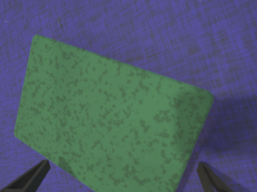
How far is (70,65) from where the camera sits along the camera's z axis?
0.306 ft

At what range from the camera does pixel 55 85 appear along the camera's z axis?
0.099 m

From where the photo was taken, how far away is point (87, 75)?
0.290 feet

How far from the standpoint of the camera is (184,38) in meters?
0.089

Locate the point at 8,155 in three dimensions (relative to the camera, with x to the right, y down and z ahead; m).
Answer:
(-0.115, 0.058, 0.163)

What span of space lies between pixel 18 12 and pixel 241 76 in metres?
0.180

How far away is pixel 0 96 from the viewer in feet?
0.538

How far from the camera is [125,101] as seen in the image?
0.259ft

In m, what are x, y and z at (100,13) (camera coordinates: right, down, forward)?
(-0.019, -0.056, 0.112)

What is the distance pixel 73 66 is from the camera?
0.303 feet

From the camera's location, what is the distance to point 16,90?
0.504ft

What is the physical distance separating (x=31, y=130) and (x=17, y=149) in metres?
0.067

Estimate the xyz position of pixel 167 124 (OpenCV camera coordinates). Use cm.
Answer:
(1.8, 1.3, 7.0)

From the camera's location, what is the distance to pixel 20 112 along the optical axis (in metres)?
0.113
